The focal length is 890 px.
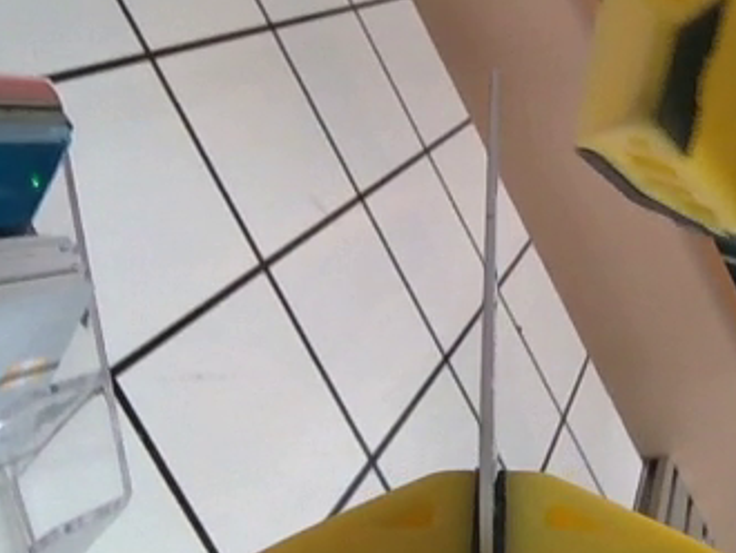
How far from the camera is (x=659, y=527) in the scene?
0.08m

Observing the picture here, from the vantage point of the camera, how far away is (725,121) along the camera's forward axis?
135 millimetres

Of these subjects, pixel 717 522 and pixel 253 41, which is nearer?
pixel 253 41

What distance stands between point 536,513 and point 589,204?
0.62 meters

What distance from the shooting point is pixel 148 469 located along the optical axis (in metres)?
0.31

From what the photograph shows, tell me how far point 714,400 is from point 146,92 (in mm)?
531

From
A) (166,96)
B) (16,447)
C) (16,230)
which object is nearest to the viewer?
(16,230)

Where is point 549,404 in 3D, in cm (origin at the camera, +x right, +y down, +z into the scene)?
(12.0, 8.4, 57.7)

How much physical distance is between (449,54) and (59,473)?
18.68 inches

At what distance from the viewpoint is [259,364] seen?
1.204 feet

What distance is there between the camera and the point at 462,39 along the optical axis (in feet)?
2.19

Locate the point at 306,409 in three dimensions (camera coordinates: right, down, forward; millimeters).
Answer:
(-24, 55, 381)

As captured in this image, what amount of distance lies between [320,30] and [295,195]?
0.12m

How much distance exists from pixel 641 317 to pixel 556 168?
0.14 m

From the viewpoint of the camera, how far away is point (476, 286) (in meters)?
0.55

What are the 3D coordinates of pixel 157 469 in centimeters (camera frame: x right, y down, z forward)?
(-6.9, 6.3, 31.0)

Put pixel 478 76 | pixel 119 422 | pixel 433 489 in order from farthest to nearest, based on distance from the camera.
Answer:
pixel 478 76, pixel 119 422, pixel 433 489

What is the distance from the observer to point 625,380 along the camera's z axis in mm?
723

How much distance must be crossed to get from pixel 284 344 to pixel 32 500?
5.22 inches

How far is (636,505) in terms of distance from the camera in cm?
64.7

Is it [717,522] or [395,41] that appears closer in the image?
[395,41]

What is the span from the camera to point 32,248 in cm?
21.8

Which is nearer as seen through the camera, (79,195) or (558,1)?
(79,195)
